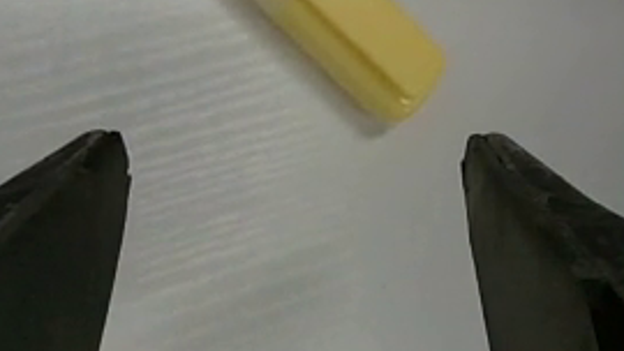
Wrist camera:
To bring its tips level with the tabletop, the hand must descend 56 millimetres.
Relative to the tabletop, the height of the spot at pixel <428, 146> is 0 millimetres.
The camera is 196 millimetres above the tabletop.
